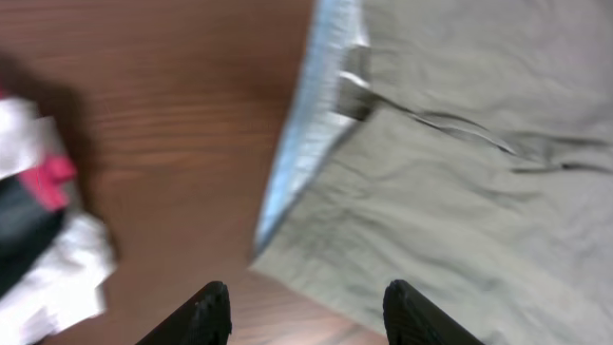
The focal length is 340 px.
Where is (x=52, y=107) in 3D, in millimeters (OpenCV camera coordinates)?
(-258, -66, 346)

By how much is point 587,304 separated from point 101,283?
0.490 meters

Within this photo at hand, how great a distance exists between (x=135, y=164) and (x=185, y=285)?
130 mm

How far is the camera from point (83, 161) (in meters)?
0.339

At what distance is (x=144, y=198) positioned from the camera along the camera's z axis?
33.7 centimetres

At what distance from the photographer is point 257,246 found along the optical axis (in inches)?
13.28

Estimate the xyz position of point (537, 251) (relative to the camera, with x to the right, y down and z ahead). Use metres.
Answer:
(0.245, 0.084, 0.357)

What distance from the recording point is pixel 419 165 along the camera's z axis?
0.364 m

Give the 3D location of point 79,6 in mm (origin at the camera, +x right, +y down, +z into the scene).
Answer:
(-243, -177, 367)

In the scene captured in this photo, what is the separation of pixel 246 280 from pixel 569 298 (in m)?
0.335

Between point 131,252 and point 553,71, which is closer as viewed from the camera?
point 131,252

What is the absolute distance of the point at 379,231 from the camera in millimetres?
349

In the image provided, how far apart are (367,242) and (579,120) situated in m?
0.285

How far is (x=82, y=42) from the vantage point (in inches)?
14.18

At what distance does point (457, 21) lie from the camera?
397mm

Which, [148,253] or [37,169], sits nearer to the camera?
[37,169]

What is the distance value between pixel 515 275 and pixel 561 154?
0.147 metres

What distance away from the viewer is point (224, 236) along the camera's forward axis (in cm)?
33.7

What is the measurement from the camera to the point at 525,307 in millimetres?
346

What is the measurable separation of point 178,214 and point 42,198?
111mm

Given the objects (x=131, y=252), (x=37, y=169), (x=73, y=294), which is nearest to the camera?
(x=37, y=169)

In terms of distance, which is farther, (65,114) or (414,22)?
(414,22)

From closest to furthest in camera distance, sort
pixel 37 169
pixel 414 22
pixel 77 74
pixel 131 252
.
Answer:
pixel 37 169 → pixel 131 252 → pixel 77 74 → pixel 414 22
